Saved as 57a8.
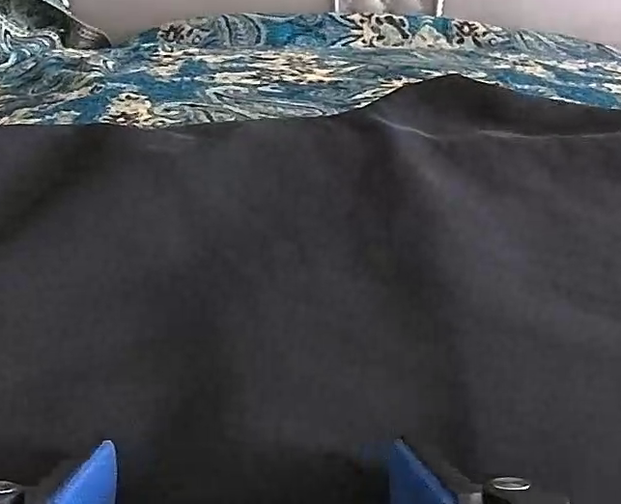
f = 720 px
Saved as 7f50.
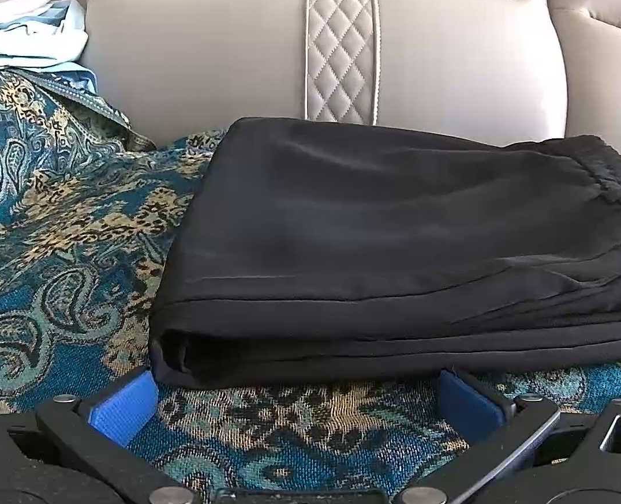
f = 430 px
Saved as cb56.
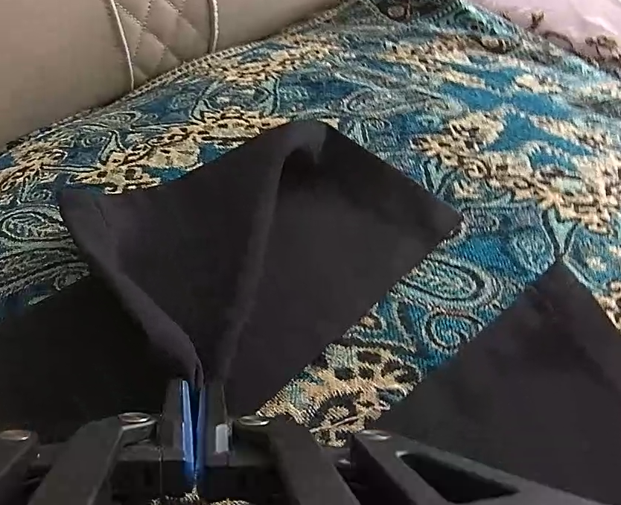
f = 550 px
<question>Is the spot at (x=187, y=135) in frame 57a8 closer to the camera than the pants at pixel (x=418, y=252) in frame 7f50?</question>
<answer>no</answer>
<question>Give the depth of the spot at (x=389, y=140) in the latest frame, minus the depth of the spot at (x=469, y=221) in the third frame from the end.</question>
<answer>6.0 cm</answer>
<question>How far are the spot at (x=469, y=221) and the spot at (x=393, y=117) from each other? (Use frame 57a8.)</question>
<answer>7.1 cm</answer>
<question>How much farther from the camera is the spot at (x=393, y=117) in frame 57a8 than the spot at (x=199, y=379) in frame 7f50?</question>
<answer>14.1 cm</answer>
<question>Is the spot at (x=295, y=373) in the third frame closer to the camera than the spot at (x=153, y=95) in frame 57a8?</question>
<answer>yes</answer>
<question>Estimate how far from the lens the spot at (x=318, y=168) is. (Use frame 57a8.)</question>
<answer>25.8 cm</answer>
